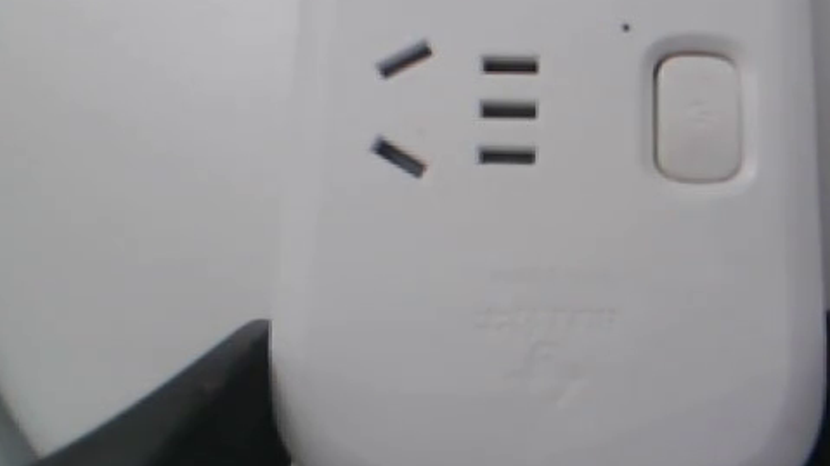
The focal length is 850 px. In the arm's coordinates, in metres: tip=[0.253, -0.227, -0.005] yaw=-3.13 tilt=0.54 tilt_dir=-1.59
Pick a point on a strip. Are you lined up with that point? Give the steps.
Strip: at (541, 241)
Going straight down, the gripper lands at: (549, 412)
Offset right in the picture ≈ -0.001 m
Offset up in the picture ≈ 0.022 m
Picture right, in the arm's axes = (cos(yaw), sin(yaw)) = (cos(-3.13), sin(-3.13)) = (-1.000, -0.012)
Picture up, in the arm's axes = (-sin(yaw), cos(yaw)) = (0.012, -1.000)
Move = offset right × picture right + offset up × picture up = -0.001 × (-1.000, -0.012) + 0.022 × (0.012, -1.000) = (0.001, -0.022) m
Goal = tip + move = (0.253, -0.227) + (0.001, -0.022) = (0.254, -0.249) m
Distance to move = √(0.001² + (-0.022)²) = 0.022 m
Lined up (within 0.02 m)? 0.022 ≥ 0.02, so no
